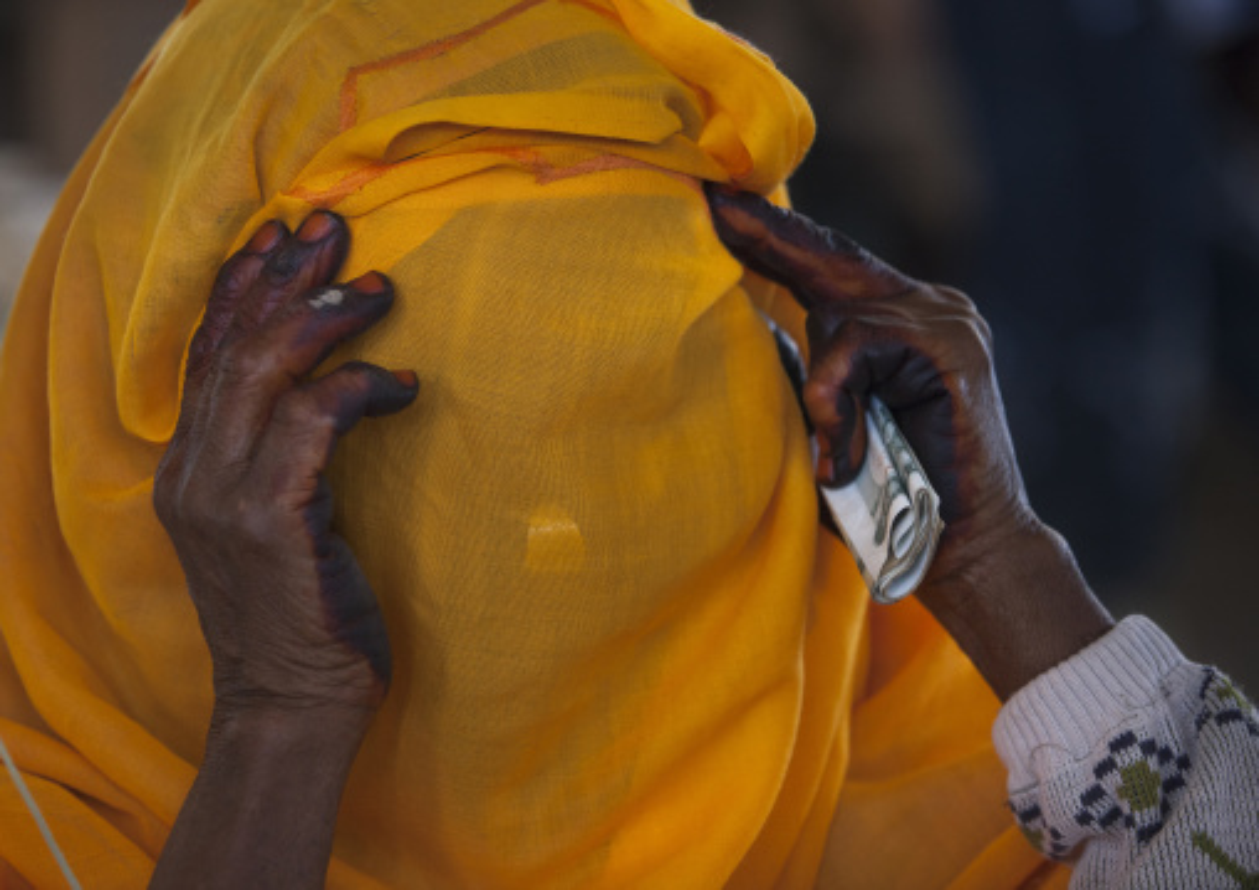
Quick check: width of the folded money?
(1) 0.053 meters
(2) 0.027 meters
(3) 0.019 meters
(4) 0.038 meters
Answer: 4
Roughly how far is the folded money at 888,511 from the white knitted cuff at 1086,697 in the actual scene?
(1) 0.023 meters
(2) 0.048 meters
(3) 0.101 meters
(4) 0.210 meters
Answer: 3
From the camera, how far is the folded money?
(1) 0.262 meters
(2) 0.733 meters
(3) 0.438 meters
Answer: 2
